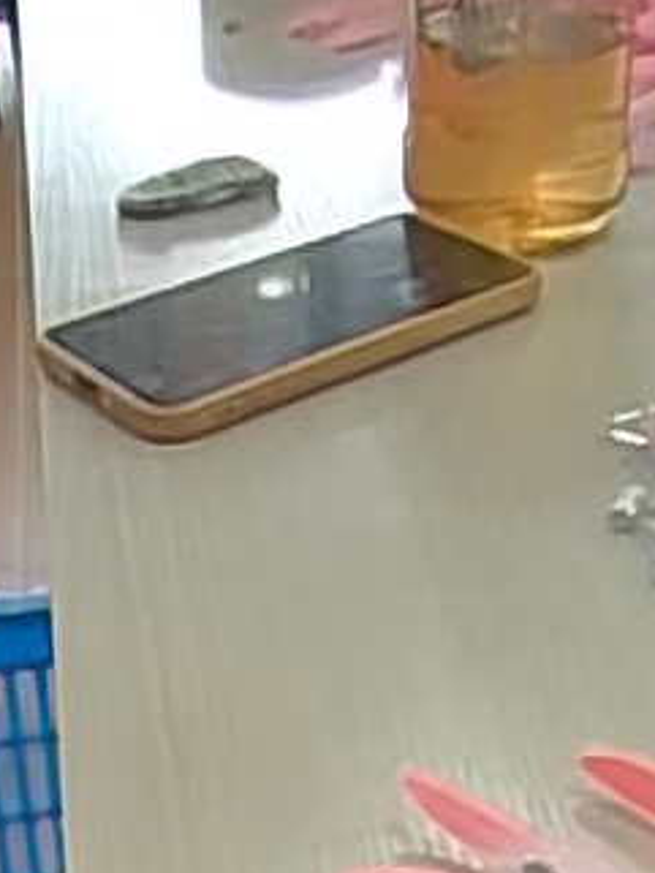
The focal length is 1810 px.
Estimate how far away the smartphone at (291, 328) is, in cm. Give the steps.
Edges: (86, 402), (521, 258)
True size across the view: about 14.9 cm
Size in the image = sqrt((521 - 86)^2 + (402 - 258)^2) = 458 px
Distance from the camera = focal length * true size / size in the image = 1810 * 14.9 / 458 = 58.9 cm
